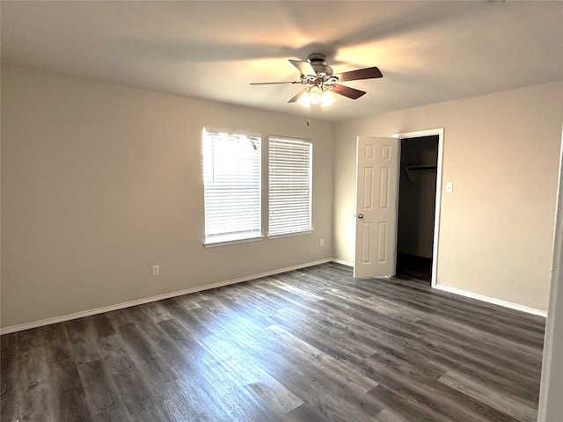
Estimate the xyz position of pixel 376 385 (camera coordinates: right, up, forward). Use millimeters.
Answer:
(688, -1270, 2230)

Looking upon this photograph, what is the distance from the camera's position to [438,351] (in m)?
2.70

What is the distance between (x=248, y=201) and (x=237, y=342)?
2.20m

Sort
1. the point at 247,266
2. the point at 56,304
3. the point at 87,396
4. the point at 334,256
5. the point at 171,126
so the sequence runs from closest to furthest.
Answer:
the point at 87,396
the point at 56,304
the point at 171,126
the point at 247,266
the point at 334,256

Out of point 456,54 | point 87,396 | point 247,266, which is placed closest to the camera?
point 87,396

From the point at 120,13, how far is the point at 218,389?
2.65 metres

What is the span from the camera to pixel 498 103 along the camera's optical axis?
11.9 feet

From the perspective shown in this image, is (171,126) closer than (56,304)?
No

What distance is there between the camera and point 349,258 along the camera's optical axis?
17.9 ft

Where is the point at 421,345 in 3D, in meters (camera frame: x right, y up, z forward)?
(1.27, -1.22, 2.78)

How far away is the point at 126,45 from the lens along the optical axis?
2.46 meters

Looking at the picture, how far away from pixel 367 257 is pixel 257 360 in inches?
106

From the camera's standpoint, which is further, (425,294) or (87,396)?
(425,294)

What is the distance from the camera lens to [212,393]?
7.03 ft

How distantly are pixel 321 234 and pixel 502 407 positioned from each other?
3727 millimetres

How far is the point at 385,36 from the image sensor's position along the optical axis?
229 cm

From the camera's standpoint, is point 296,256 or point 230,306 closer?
point 230,306

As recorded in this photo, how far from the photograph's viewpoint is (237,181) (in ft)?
14.5

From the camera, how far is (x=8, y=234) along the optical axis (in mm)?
2928

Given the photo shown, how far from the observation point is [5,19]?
2.09 metres

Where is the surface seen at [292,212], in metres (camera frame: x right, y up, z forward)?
(0.18, -0.02, 5.12)

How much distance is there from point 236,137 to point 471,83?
2.93 metres

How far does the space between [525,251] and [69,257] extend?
506 centimetres
